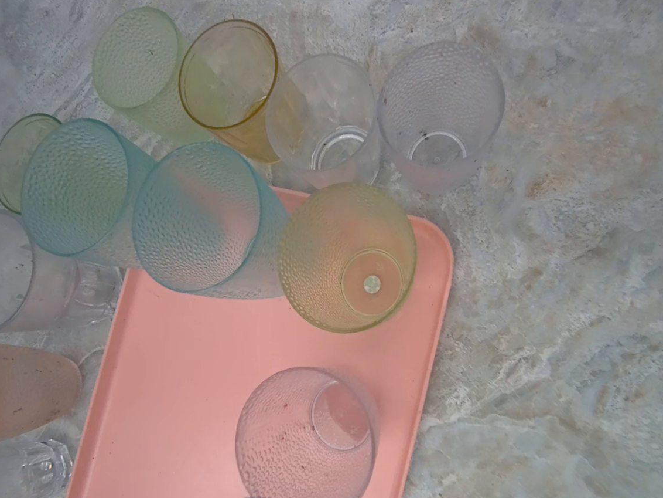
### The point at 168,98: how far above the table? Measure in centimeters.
7.5

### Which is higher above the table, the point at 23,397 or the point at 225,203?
point at 225,203

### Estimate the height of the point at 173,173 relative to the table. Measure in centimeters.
11.8

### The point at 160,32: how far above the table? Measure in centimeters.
7.8

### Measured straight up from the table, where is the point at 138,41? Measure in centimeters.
7.6

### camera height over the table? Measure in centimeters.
30.6

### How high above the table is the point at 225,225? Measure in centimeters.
11.7

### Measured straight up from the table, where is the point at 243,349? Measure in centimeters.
0.0

